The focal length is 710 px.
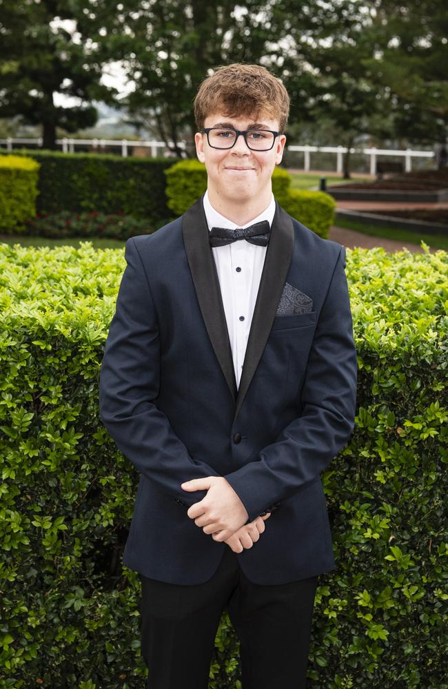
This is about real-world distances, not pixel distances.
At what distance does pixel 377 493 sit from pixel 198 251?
1.37 m

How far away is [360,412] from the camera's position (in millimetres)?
3021

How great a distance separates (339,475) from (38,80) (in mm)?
30330

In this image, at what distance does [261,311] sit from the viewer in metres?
2.46

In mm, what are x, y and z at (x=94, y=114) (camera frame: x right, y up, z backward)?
(-6055, 10745, -33188)

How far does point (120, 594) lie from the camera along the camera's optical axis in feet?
10.9

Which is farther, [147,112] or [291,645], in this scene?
[147,112]

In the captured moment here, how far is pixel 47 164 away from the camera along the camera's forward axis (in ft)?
63.1

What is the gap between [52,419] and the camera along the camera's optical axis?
309 centimetres

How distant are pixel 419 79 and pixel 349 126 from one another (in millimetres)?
5032

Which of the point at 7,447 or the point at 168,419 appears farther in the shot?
the point at 7,447

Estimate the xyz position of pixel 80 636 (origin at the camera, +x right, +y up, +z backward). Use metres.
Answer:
(-0.67, -1.37, -3.34)

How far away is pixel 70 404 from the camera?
3086 mm

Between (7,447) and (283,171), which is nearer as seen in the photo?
(7,447)

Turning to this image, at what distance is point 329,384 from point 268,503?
473mm

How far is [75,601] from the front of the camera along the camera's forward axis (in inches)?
129

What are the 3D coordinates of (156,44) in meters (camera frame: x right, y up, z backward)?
(-1.77, 7.83, -18.58)

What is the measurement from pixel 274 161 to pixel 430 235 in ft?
62.7

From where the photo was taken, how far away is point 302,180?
129 feet

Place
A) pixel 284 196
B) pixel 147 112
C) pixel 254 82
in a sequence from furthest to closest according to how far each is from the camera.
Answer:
pixel 147 112
pixel 284 196
pixel 254 82

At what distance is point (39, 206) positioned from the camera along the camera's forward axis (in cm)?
1934

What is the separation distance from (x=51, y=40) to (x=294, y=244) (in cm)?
2318

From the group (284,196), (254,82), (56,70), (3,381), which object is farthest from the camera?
(56,70)
